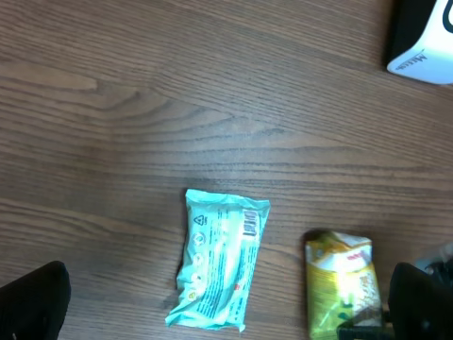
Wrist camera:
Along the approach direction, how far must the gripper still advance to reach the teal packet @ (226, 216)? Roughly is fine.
roughly 168 mm
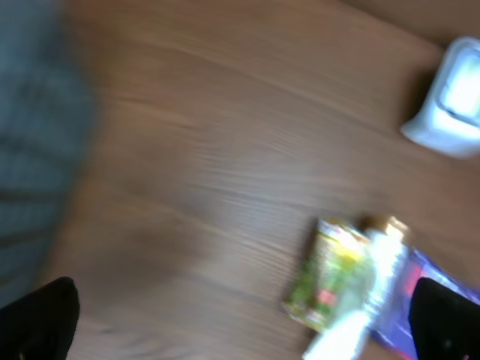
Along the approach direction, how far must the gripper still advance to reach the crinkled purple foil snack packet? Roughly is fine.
roughly 208 mm
